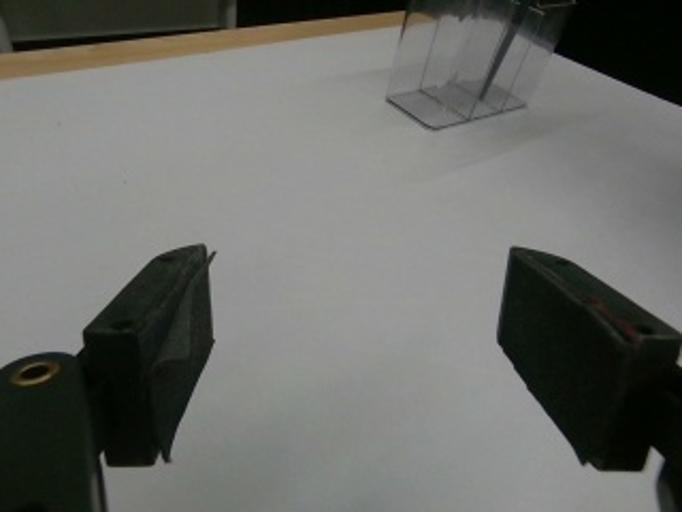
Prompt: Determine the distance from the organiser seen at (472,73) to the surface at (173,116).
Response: About 218 millimetres.

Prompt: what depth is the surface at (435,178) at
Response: About 315 millimetres.

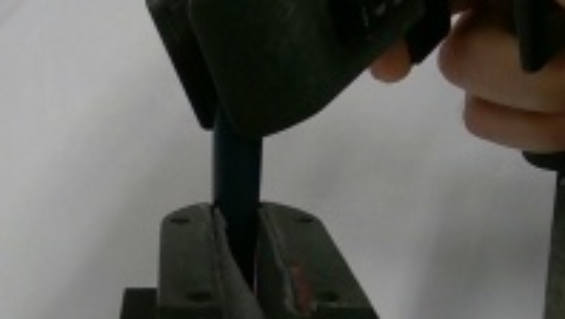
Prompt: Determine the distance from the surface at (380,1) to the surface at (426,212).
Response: About 169 millimetres.

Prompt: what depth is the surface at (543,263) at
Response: About 250 millimetres.

